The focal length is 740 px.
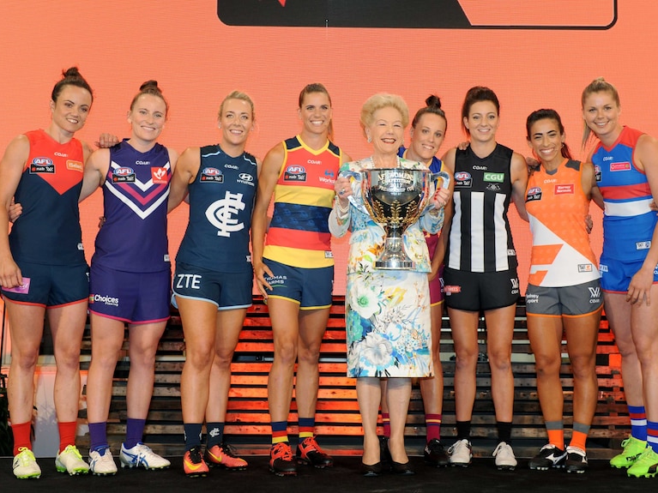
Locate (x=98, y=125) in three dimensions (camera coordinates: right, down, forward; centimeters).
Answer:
(-143, -75, 462)

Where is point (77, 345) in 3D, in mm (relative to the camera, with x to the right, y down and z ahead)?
(-1059, 419, 3145)

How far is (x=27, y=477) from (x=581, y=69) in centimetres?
387

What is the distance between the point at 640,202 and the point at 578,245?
0.32 metres

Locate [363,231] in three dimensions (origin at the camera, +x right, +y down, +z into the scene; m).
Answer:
(0.14, -0.06, 2.96)

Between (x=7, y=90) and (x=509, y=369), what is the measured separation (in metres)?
3.42

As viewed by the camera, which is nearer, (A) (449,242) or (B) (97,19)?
(A) (449,242)

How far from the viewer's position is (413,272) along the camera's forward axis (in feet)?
9.59

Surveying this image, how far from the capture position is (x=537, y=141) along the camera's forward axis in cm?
336

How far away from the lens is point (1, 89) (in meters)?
4.60

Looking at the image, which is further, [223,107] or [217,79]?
[217,79]

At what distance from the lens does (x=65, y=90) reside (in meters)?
3.15

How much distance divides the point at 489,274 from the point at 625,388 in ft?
2.75

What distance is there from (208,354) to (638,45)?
133 inches

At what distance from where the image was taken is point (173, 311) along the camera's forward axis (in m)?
4.62

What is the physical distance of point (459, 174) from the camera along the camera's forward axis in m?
3.38

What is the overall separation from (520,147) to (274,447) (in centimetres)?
256

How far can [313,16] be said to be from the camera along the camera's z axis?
187 inches

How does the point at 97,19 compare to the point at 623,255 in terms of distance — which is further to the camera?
the point at 97,19

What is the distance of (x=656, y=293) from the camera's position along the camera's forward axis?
317 centimetres

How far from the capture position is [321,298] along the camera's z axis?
3.22 metres
